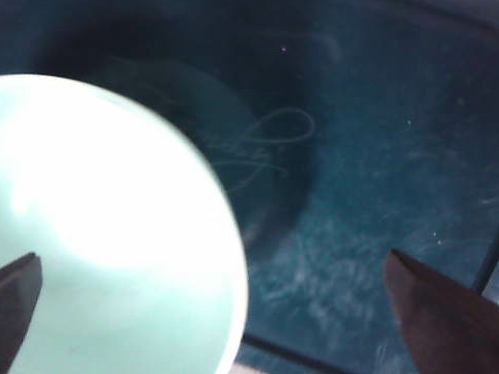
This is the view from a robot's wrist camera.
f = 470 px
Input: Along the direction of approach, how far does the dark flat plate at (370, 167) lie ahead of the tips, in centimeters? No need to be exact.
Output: 5cm
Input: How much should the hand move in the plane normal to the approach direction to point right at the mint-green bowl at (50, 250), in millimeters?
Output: left by 68mm and down by 36mm
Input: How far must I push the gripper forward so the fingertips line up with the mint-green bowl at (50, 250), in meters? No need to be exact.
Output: 0.06m
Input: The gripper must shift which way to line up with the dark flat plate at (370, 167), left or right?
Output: right
